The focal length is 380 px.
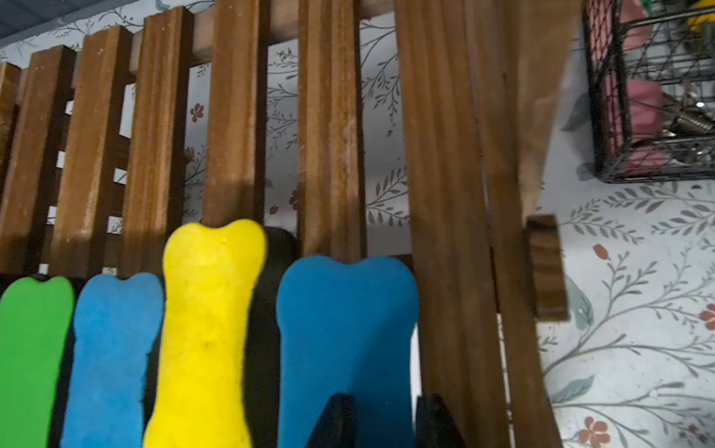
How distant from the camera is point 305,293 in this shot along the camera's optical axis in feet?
0.351

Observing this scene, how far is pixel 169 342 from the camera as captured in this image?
4.94 inches

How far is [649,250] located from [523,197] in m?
0.167

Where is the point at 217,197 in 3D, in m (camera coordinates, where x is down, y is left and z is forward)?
(-0.010, 0.053, 0.152)

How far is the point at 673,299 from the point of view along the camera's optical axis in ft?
0.688

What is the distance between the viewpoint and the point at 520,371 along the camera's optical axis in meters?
0.103

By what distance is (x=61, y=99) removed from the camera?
0.666 ft

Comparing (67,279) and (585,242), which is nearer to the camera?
(67,279)

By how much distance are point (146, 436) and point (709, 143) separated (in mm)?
261

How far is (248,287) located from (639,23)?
208 millimetres

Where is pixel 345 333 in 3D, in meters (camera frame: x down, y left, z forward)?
(0.026, 0.003, 0.102)

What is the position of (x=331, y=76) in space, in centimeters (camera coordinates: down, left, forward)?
(-5.2, 1.0, 14.1)

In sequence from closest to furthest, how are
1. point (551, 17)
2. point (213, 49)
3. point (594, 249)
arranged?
point (551, 17) → point (213, 49) → point (594, 249)

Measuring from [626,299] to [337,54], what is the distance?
0.692ft

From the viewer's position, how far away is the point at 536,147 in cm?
8.1

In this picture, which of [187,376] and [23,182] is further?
[23,182]

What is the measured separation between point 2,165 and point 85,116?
66 mm

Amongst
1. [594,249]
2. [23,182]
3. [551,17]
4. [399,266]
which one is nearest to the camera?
[551,17]

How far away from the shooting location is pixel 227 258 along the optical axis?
0.123 metres

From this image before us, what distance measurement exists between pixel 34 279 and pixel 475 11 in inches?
7.27

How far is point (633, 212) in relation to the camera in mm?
223

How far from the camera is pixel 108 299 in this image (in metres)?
0.140

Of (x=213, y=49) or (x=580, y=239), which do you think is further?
(x=580, y=239)
